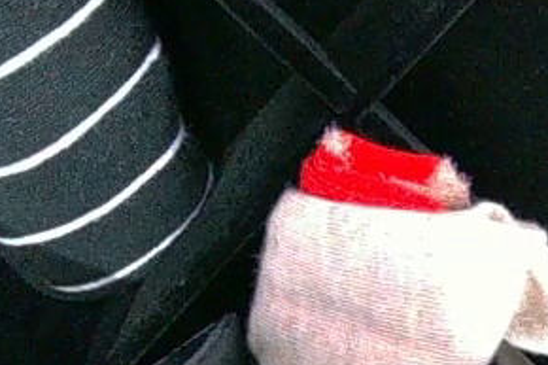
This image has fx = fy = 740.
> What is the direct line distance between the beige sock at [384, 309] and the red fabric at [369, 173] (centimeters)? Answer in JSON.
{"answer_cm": 2.2}
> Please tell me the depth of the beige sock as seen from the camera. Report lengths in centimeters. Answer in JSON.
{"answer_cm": 11.7}
